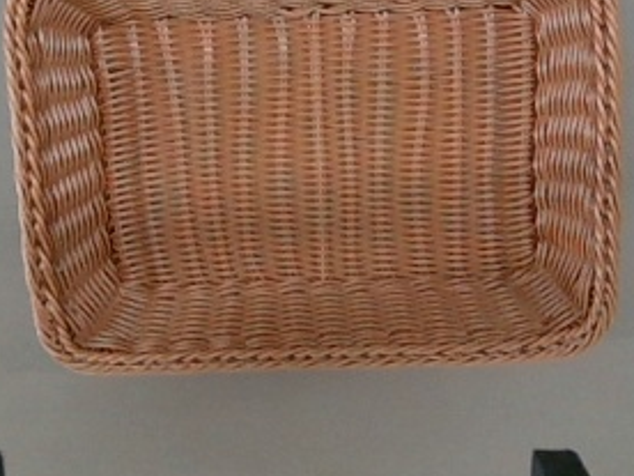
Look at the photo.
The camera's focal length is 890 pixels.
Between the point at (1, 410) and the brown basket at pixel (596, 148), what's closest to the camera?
brown basket at pixel (596, 148)
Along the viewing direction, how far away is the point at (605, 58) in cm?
49.1
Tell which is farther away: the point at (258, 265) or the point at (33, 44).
point at (258, 265)
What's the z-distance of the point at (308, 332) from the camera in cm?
54.3
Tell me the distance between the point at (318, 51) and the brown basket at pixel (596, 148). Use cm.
17.6
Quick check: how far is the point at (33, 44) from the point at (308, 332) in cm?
23.1
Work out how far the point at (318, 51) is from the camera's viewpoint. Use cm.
54.5
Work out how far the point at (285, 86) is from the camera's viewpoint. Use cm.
55.1
